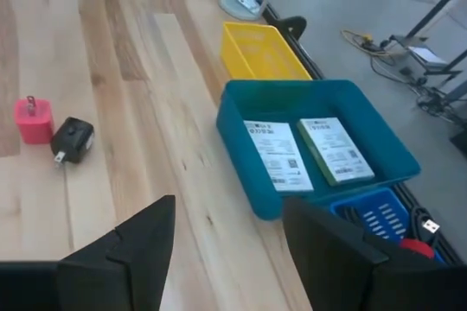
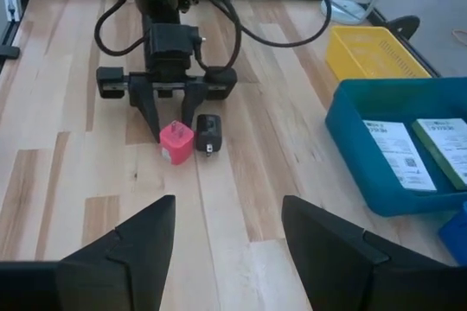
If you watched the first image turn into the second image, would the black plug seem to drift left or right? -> right
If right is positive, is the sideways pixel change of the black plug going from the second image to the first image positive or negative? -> negative
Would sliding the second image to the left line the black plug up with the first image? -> yes
